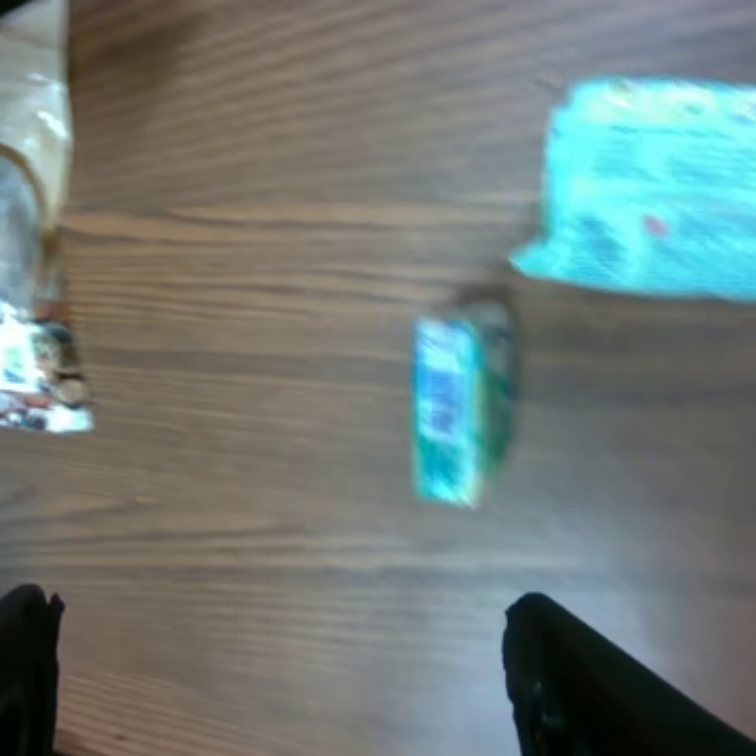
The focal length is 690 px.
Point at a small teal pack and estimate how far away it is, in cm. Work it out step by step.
Pixel: (742, 192)
Opposite edges: (733, 299), (754, 85)
Span in the image = √((754 - 733)² + (299 - 85)²) = 215 px
Real span ≈ 7.1 cm
Depth = focal length · real span / span in the image = 690 · 7.1 / 215 = 22.8 cm
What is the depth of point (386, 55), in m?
0.28
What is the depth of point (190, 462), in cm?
37.4
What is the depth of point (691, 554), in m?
0.29
